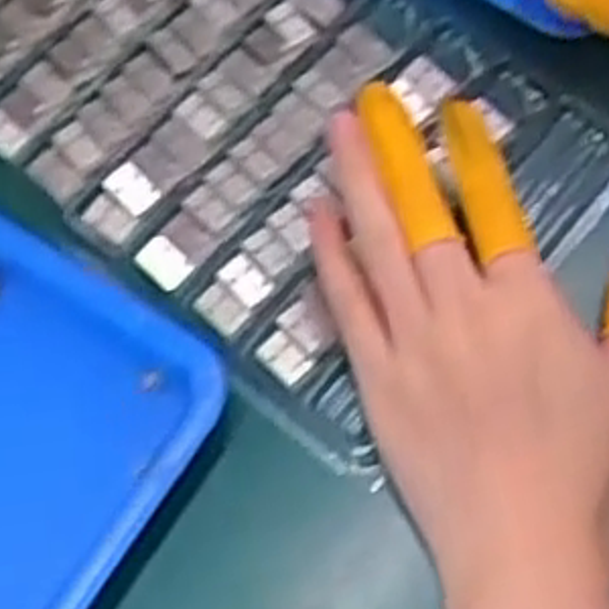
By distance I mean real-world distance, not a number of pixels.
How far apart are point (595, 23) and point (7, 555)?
0.269 meters

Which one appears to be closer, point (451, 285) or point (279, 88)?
point (451, 285)

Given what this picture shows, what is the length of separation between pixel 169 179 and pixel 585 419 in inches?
6.91

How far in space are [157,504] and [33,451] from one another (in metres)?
0.056

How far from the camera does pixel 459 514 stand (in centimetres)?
41.0

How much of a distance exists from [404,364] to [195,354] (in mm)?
72

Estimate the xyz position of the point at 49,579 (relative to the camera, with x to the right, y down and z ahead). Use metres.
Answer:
(-0.082, 0.088, 0.445)

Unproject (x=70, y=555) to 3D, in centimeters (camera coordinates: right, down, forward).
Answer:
(-7.5, 8.0, 44.6)

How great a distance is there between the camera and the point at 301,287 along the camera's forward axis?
46.9 cm

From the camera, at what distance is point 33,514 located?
45.9 centimetres

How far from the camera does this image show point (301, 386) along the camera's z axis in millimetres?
460

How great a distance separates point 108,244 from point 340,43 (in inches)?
4.47

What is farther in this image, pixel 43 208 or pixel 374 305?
pixel 43 208

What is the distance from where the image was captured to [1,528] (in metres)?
0.460

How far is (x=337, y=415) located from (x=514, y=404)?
68 mm

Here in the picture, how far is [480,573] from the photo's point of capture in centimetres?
40.4

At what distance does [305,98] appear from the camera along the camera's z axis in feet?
1.624

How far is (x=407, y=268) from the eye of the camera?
0.423m

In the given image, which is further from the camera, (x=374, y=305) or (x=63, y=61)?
(x=63, y=61)

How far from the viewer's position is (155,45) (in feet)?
1.661

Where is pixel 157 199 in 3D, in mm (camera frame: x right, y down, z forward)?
(-53, -38, 486)
